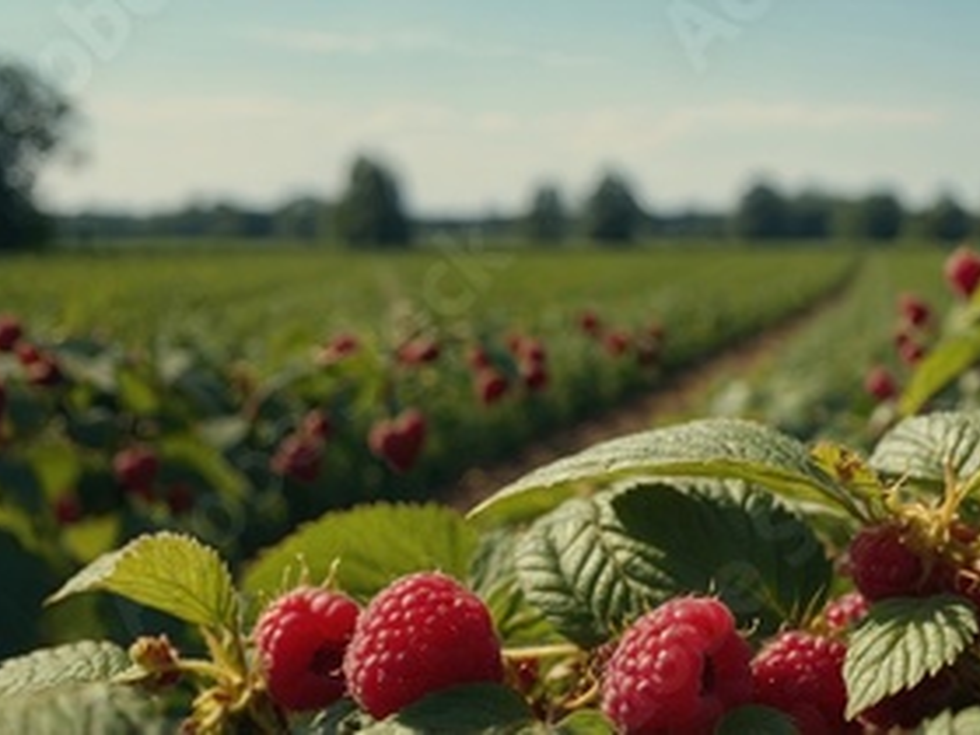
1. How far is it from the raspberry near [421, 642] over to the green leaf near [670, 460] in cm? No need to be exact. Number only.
4
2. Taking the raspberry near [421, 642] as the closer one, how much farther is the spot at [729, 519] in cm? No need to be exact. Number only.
4
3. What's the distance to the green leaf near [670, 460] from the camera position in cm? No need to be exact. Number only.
29
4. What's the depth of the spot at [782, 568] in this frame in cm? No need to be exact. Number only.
32
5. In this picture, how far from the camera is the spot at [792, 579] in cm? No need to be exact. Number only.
32
